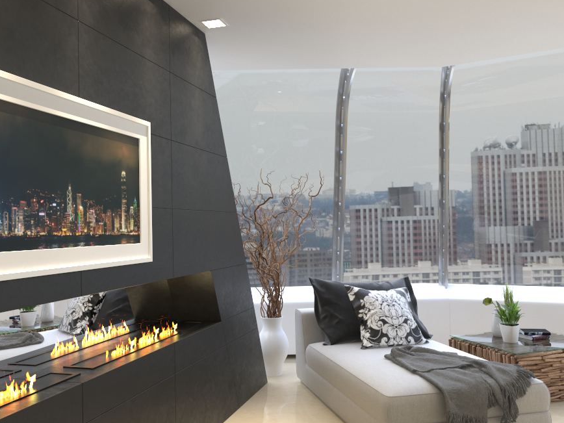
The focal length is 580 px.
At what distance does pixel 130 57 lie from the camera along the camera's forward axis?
10.4 feet

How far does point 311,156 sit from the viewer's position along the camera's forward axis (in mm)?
6536

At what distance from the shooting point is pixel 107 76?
294cm

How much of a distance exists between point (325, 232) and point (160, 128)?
360 cm

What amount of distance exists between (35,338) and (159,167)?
119 centimetres

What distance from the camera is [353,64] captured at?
202 inches

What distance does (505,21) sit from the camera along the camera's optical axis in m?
4.17

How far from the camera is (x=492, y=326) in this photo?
533 cm

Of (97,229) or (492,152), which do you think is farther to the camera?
(492,152)

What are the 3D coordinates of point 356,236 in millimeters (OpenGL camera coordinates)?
(877, -291, -6825)

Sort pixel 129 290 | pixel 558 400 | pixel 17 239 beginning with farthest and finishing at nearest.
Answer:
pixel 558 400 → pixel 129 290 → pixel 17 239

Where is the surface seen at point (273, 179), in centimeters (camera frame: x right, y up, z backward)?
(-10, 37, -657)

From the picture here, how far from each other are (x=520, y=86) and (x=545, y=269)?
6.70 feet

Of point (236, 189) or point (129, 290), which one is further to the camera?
point (236, 189)

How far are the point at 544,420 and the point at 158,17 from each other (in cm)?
354

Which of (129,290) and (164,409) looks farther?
(129,290)

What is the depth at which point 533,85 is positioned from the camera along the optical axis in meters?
6.00

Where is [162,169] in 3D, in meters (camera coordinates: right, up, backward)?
(-0.73, 0.26, -3.51)

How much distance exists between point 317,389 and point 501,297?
8.56ft

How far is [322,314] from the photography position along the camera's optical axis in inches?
203

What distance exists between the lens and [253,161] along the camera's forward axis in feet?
21.3

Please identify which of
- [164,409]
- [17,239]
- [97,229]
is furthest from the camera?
[164,409]

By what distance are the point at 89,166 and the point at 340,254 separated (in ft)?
13.9
